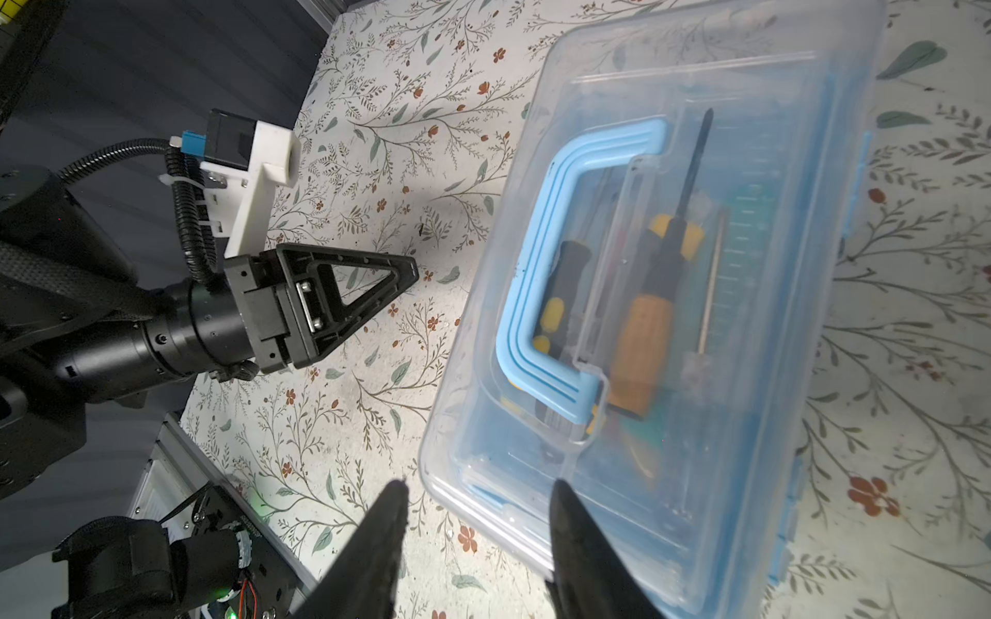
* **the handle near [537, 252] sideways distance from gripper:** 3 cm right
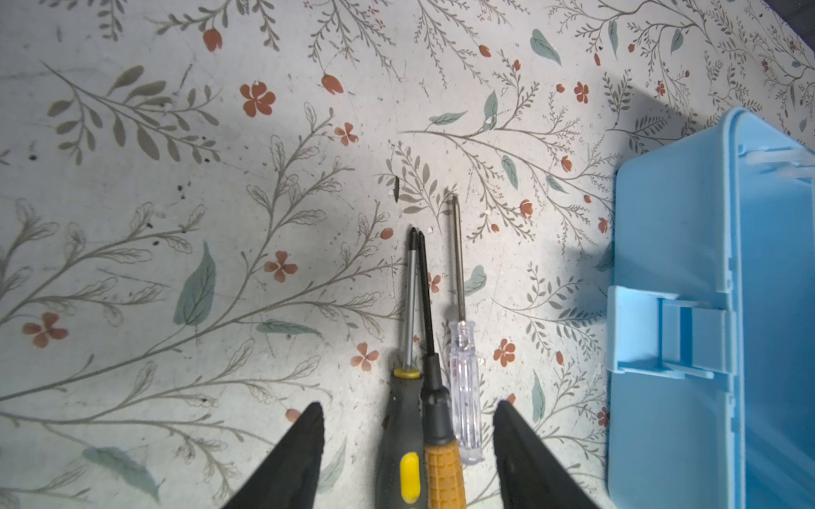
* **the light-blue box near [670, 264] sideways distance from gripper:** 17 cm right
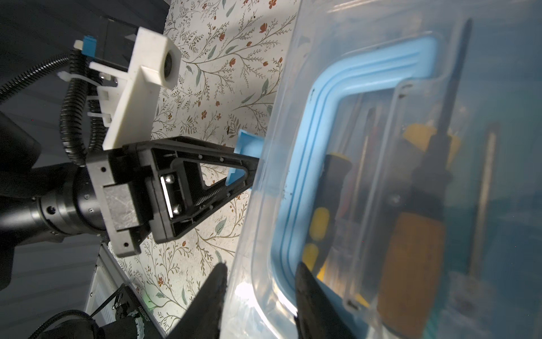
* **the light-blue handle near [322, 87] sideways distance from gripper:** 3 cm right
